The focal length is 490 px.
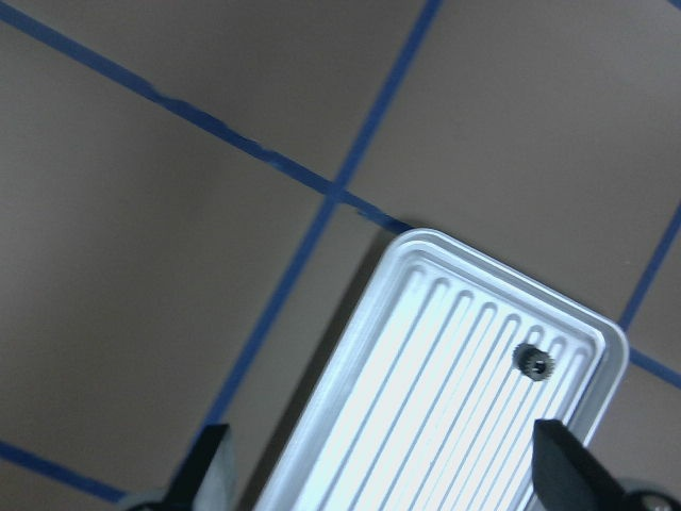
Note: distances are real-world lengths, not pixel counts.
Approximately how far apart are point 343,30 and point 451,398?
266 millimetres

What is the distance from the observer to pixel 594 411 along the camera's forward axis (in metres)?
0.37

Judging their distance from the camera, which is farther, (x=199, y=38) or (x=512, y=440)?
(x=512, y=440)

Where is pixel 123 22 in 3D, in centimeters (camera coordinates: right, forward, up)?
(-13.8, 31.1, 14.7)

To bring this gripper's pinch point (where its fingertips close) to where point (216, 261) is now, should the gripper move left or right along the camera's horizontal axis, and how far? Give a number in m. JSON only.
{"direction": "left", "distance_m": 0.096}

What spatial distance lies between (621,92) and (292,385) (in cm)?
31.9

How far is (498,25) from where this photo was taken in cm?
34.5

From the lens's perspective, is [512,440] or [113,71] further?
[512,440]

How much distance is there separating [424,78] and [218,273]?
7.59 inches

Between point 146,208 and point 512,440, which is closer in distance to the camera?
point 146,208

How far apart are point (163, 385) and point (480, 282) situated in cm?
23.0

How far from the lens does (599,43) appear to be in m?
0.36

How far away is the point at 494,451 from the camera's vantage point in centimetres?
36.4

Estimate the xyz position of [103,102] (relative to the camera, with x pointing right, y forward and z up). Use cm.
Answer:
(-15.1, 31.3, 9.7)

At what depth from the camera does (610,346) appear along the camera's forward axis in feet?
1.22

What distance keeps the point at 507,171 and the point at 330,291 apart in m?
0.15

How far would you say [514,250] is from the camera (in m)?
0.36

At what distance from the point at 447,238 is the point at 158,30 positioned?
9.18 inches

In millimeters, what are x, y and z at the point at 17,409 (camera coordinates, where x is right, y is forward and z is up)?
(-210, 318, -99)

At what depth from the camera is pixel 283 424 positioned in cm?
34.3

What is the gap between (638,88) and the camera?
0.36 metres

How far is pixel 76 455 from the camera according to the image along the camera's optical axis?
32.5cm

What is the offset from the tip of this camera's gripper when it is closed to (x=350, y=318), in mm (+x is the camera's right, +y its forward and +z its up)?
(-6, 184, 14)

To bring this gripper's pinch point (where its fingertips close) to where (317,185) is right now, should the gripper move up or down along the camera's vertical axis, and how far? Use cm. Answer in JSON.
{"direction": "up", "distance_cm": 10.5}

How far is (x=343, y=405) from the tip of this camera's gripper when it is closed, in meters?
0.19
